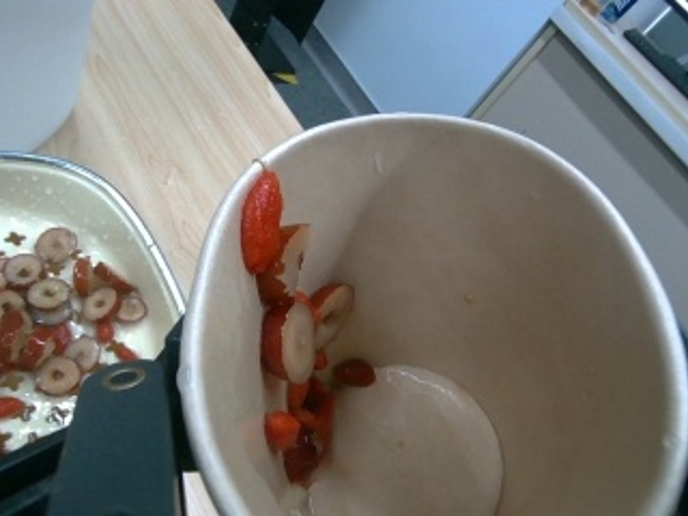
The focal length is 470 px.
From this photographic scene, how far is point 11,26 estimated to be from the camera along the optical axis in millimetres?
251

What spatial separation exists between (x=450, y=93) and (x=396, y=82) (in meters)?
0.23

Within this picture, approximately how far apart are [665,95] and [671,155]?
15.4 centimetres

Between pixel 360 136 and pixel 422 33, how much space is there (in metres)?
1.61

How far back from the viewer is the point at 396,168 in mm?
107

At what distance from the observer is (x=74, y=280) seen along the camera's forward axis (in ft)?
0.67

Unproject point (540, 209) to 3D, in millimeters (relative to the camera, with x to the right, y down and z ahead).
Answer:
(39, -10, 92)

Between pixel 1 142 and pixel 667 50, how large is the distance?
194.2 centimetres

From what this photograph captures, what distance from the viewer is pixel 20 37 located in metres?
0.26

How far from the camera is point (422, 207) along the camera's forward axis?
0.12m

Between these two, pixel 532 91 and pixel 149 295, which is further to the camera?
pixel 532 91

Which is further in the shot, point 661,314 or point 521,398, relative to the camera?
point 521,398

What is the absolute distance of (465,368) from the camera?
14.6 cm

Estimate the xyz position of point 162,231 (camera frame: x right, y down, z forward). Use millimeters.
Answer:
(-141, -21, 369)

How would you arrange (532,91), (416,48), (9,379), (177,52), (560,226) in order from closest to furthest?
1. (560,226)
2. (9,379)
3. (177,52)
4. (532,91)
5. (416,48)

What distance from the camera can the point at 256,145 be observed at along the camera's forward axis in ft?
1.57

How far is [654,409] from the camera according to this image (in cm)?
6.5

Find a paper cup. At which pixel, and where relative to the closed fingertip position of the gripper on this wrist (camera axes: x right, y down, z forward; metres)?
[465, 323], offset (0.023, 0.013, 0.025)
